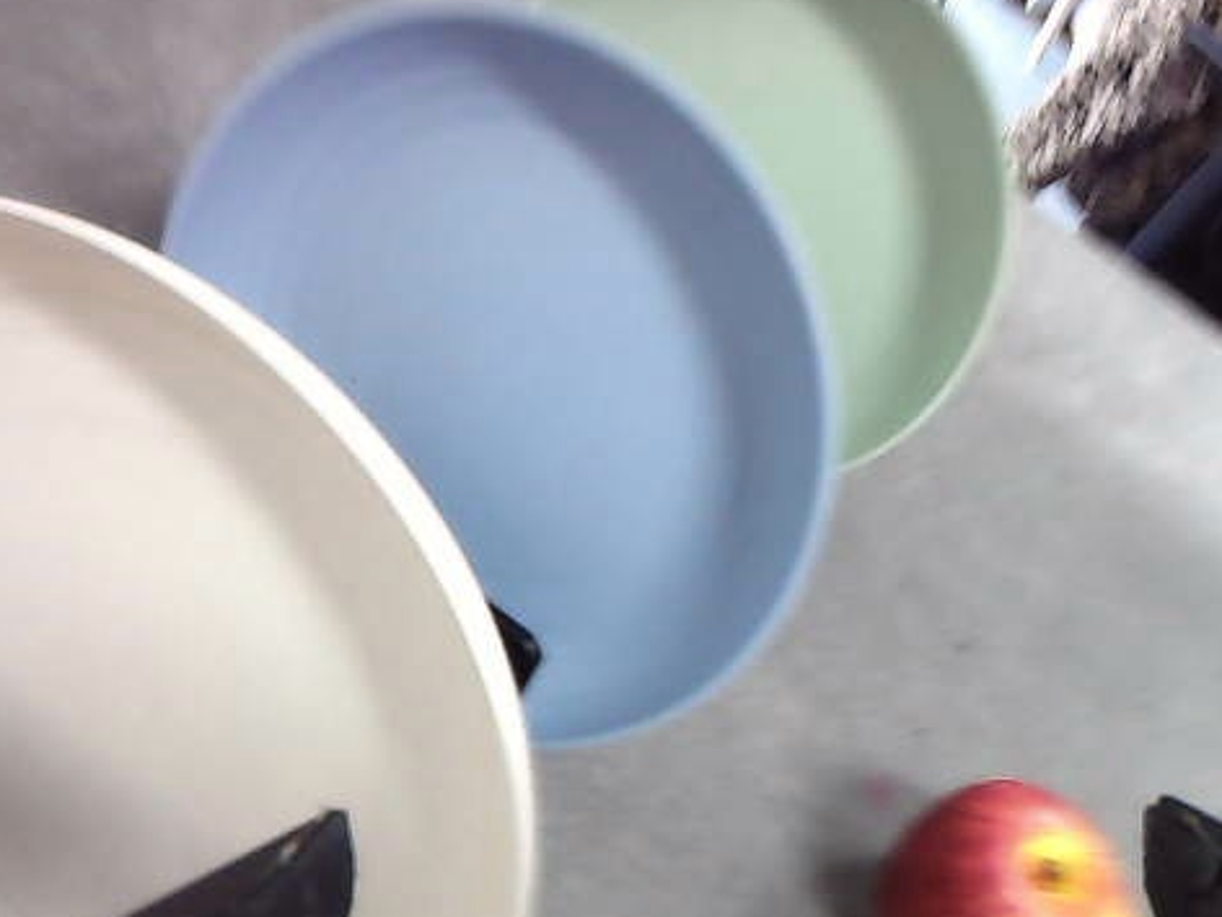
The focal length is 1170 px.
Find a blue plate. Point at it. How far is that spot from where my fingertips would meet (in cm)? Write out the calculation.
Where the fingertips would meet: pixel (751, 843), depth ≈ 13.3 cm
Blue plate: pixel (488, 221), depth ≈ 32.4 cm
Ahead = object depth - fingertip depth = 32.4 - 13.3 = 19.1 cm
Right of the fingertips ≈ -7.2 cm
Down from the fingertips ≈ -13.2 cm
Distance = √(ahead² + right² + down²) = √(19.1² + (-7.2)² + (-13.2)²) = 24.3 cm
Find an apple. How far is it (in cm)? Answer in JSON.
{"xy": [1005, 907], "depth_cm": 34.5}
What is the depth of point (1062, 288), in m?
0.696
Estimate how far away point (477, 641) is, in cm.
19.8
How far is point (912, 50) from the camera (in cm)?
39.4
